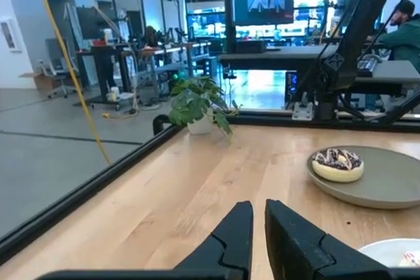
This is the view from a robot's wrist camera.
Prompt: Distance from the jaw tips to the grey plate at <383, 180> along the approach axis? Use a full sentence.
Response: The fingertips would draw even with the grey plate at <383, 180> after a forward move of 303 millimeters.

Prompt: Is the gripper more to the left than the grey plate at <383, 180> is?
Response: yes

